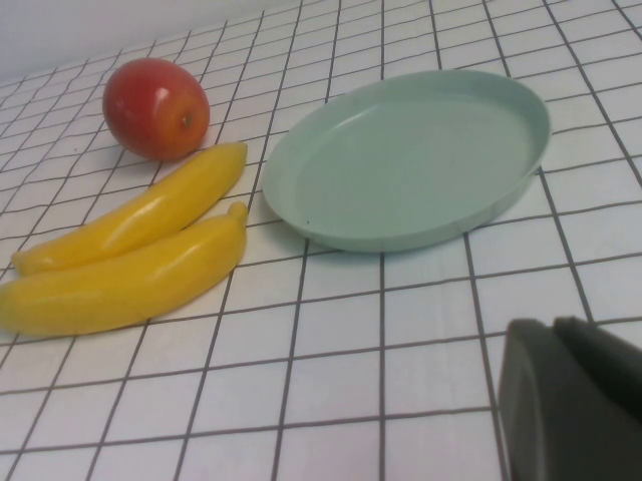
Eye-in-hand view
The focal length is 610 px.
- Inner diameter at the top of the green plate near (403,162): 0.17 m
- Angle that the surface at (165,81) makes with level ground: 48 degrees
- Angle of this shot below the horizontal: 39 degrees
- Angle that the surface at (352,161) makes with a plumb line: 89 degrees
